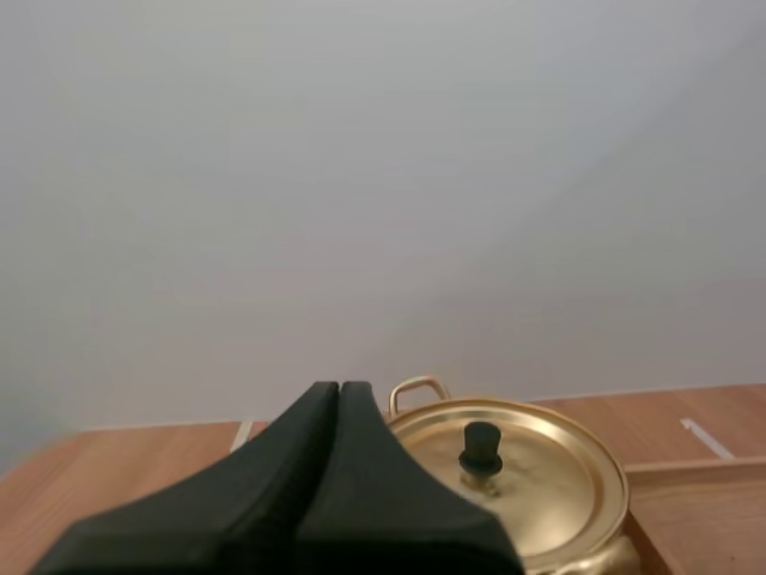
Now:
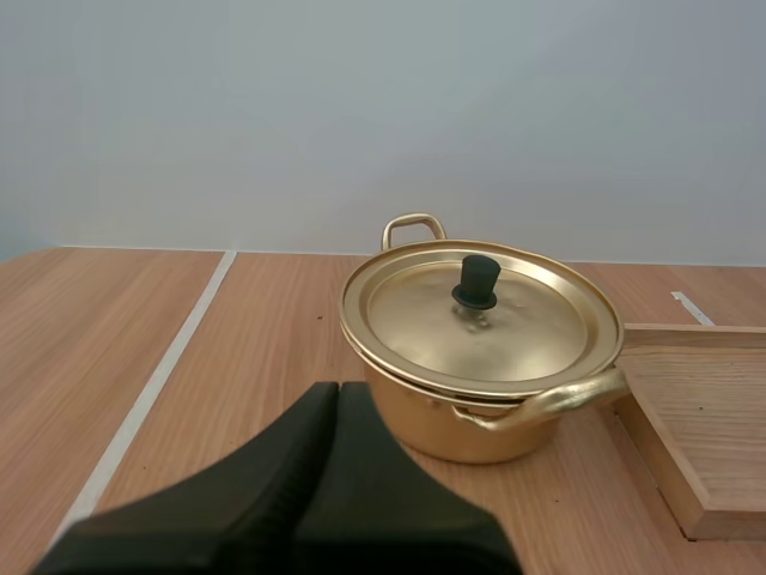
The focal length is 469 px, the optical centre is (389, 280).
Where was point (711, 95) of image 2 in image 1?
[670, 236]
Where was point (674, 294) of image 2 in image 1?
[683, 422]
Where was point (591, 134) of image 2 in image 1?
[571, 280]
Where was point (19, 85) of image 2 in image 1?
[63, 292]
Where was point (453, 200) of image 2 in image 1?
[453, 352]
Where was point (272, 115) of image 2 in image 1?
[281, 295]
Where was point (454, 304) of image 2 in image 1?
[461, 473]
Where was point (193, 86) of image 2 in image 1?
[211, 278]
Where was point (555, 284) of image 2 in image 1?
[558, 437]
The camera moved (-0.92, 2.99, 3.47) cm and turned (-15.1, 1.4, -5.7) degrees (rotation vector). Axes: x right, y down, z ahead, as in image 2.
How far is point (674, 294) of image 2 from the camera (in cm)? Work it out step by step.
Same point in image 1: (683, 422)
Lens distortion: small
With the camera's turn undone = (683, 422) rotated by (15.1, -1.4, 5.7) degrees = (645, 319)
Disparity in x = 645 - 674 = -29 px
Pixels from centre = 645 - 389 = 256 px
Depth = (focal length * move right - pixels from centre * move ahead) / disparity = (469 * (-0.92) - 256 * 3.47) / (-29) = (-431.48 - 888.32) / (-29) = -1319.8 / (-29) = 45.5 cm
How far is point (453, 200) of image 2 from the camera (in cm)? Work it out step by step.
Same point in image 1: (453, 352)
Lens distortion: small
With the camera's turn undone = (453, 352) rotated by (15.1, -1.4, 5.7) degrees = (440, 233)
Disparity in y = 233 - 200 = 33 px
Pixels from centre = 233 - 280 = -47 px
Depth = (focal length * move down - pixels from centre * move ahead) / disparity = (469 * 2.99 - (-47) * 3.47) / 33 = (1402.31 - (-163.09)) / 33 = 1565.4 / 33 = 47.4 cm
